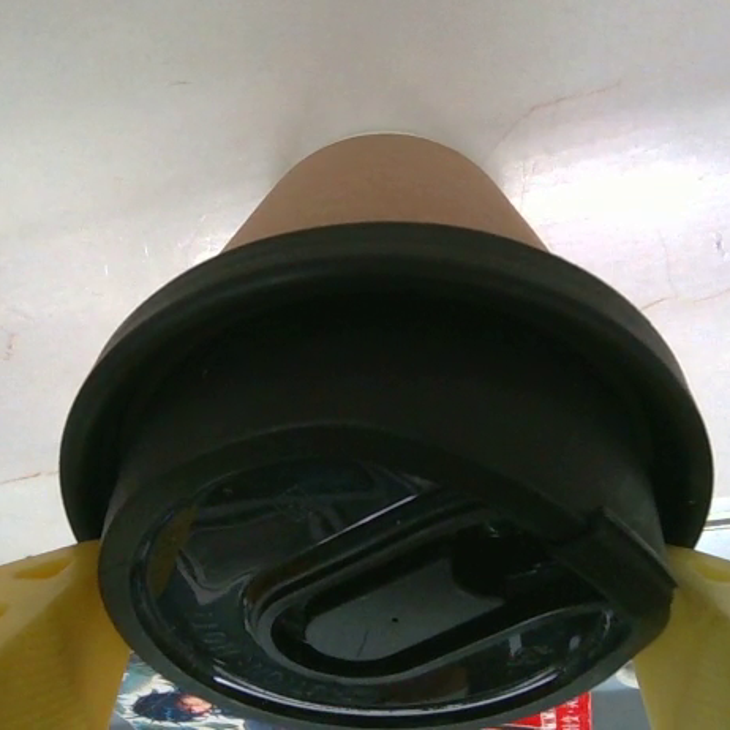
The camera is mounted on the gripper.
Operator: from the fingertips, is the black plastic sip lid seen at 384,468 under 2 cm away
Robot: no
